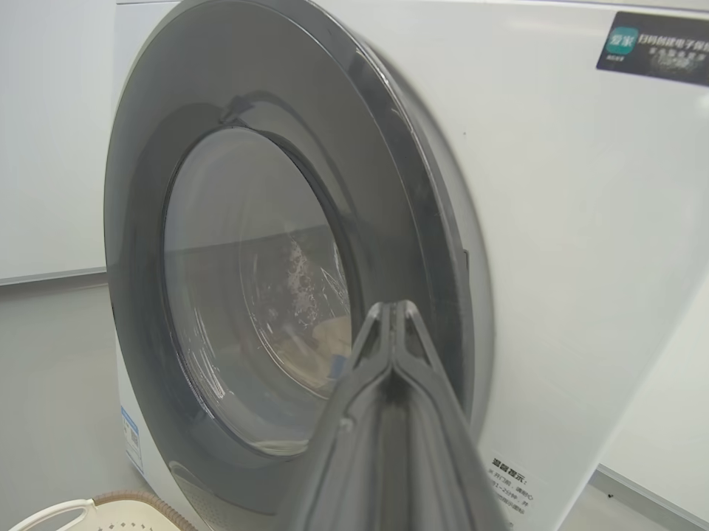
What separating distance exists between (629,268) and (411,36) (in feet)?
0.546

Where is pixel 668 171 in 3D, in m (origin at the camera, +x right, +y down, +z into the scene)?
(0.134, -0.040, 0.140)

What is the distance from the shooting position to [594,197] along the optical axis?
0.160 meters

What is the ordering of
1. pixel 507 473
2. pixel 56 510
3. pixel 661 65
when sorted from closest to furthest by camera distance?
pixel 661 65 < pixel 507 473 < pixel 56 510

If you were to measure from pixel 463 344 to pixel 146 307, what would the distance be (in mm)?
404

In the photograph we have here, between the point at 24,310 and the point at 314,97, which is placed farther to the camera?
the point at 24,310

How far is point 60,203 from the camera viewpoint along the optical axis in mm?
1122

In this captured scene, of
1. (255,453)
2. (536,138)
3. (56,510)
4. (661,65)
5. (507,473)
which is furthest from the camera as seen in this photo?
(56,510)

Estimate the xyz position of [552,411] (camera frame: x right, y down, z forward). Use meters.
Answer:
(0.109, 0.080, 0.190)

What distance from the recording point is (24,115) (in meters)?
0.978

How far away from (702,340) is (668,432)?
21.2 cm

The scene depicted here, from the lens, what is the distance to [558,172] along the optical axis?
167mm

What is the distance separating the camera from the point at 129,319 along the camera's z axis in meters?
0.462

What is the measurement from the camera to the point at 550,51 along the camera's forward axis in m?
0.158

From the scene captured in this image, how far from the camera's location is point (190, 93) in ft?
0.948

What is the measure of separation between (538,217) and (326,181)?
118mm

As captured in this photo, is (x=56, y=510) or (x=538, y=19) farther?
(x=56, y=510)

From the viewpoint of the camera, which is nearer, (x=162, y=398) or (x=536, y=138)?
(x=536, y=138)

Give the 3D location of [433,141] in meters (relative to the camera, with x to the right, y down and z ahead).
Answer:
(0.045, -0.070, 0.202)

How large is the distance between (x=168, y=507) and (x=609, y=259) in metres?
0.583

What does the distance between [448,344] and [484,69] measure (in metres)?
0.139

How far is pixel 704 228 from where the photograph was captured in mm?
136

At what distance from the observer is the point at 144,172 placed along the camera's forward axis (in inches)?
15.20
